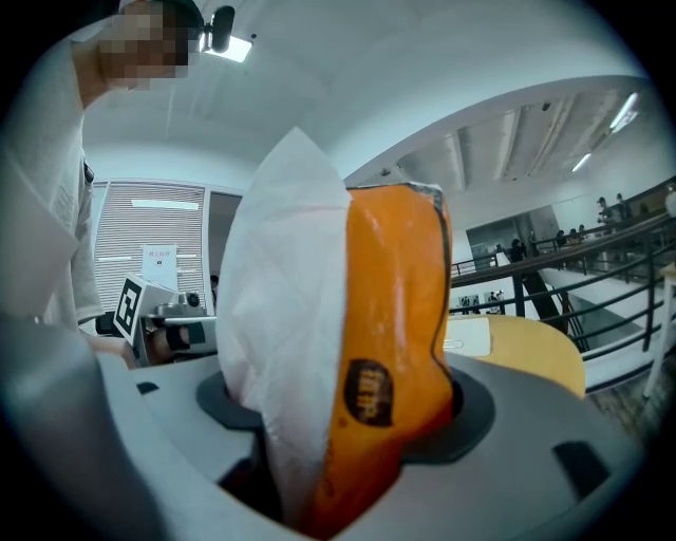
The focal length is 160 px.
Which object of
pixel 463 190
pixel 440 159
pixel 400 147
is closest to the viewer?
pixel 400 147

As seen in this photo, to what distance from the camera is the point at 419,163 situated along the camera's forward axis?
3205mm

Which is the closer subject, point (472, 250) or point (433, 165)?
point (433, 165)

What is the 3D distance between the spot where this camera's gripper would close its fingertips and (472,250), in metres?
6.41

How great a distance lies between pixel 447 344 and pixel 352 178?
1.50 metres

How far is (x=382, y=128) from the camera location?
3.603 ft

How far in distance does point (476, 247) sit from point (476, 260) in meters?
0.43

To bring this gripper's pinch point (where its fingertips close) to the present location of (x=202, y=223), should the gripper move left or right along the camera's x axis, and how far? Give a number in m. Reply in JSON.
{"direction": "left", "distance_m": 1.265}

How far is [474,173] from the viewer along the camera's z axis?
3448 mm

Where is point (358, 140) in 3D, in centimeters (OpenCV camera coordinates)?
(19.0, -124.6, 129.2)

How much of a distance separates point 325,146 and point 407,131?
1.04 meters

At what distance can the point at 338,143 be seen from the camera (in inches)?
58.48

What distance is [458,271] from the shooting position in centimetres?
488.8

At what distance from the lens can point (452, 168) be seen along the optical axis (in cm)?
336.2

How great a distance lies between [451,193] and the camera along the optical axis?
14.969ft

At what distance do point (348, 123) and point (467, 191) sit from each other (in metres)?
5.22

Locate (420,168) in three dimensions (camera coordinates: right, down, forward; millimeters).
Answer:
(2093, -2554, 3412)

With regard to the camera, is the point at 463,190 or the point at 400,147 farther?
the point at 463,190

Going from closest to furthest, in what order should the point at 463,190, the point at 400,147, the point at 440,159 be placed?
1. the point at 400,147
2. the point at 440,159
3. the point at 463,190

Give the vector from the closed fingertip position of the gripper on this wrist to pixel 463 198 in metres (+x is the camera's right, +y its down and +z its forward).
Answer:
(4.259, -2.462, 4.266)

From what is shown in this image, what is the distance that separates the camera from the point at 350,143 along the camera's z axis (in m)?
1.36

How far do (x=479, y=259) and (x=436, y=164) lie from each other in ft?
11.36

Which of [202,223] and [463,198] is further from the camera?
[463,198]

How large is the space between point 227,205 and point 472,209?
21.146 feet

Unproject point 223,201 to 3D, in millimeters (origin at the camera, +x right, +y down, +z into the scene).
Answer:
(-1208, -703, 1378)

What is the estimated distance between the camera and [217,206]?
54.00 inches
